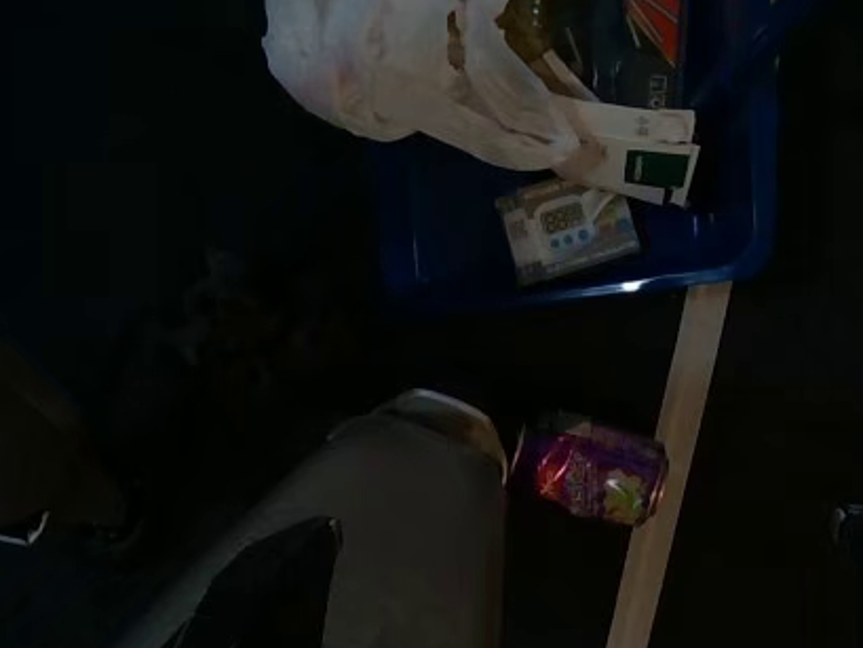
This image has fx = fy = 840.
How long is the purple can in reality? -> 0.104 metres
Before I pick it up, is the purple can wider than 0.05 metres? True or false? -> True
Camera distance of the pale stick? -> 0.635 metres
